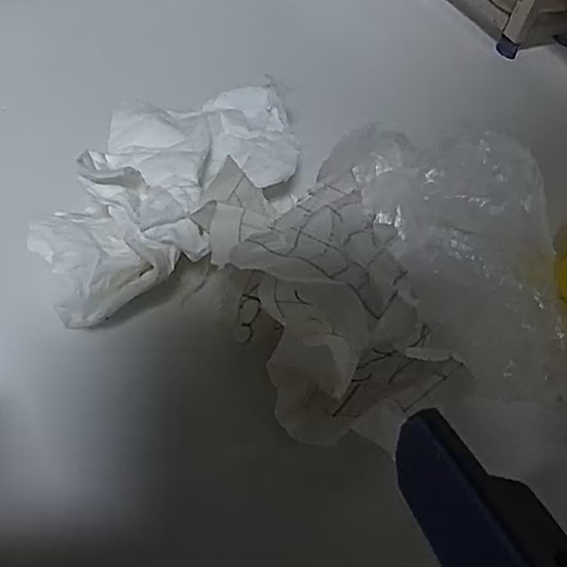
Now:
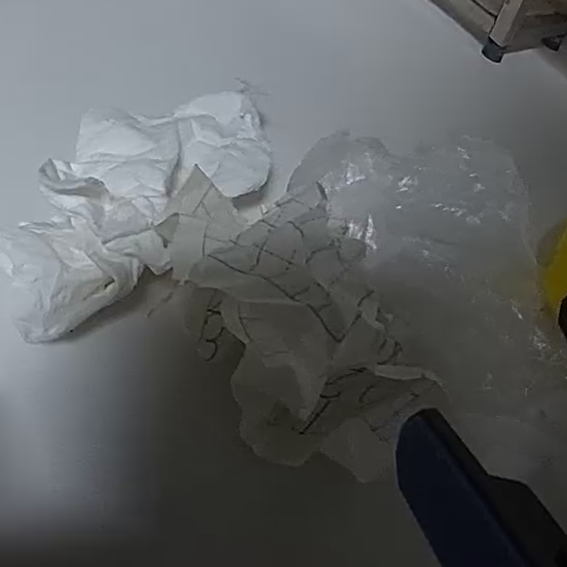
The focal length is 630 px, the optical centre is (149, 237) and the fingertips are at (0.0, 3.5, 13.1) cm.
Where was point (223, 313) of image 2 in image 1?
[260, 296]
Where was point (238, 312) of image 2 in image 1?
[276, 295]
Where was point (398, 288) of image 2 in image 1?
[425, 274]
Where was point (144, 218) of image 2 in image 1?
[180, 206]
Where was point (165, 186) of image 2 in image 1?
[198, 177]
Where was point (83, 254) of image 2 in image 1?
[121, 241]
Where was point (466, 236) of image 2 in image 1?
[490, 226]
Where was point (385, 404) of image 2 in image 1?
[414, 386]
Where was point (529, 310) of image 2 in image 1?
[549, 299]
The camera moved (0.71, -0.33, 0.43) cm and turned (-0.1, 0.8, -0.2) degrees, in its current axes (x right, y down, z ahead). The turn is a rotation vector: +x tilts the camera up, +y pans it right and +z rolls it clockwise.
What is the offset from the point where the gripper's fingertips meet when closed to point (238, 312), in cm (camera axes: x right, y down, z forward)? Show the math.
In image 1: (276, 295)
Lens distortion: small
With the camera's turn undone = (276, 295) rotated by (0.1, -0.8, 0.2) degrees = (267, 294)
Shift in x = 267 - 238 = 29 px
Pixels from centre = 267 - 149 = 118 px
Depth = (focal length * move right - pixels from centre * move ahead) / shift = (630 * 0.71 - 118 * 0.43) / 29 = (447.3 - 50.74) / 29 = 396.56 / 29 = 13.7 cm
Right of the camera = (x - centre x) * depth / focal length = (238 - 149) * 13.7 / 630 = 1.9 cm
Down from the camera = (y - centre y) * depth / focal length = (312 - 237) * 13.7 / 630 = 1.6 cm
Offset = (right, down, depth) - fingertips = (1.9, 1.6, 13.7) - (0.0, 3.5, 13.1) = (1.9, -1.9, 0.6) cm
Between the fingers? maybe
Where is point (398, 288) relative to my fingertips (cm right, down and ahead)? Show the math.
In image 1: (425, 274)
Lens distortion: too large to triangulate
Estimated depth: about 15.8 cm
Right of the camera: about 6.6 cm
Down from the camera: about 1.3 cm
Offset = (right, down, depth) - fingertips = (6.6, 1.3, 15.8) - (0.0, 3.5, 13.1) = (6.6, -2.2, 2.7) cm
Between the fingers? no
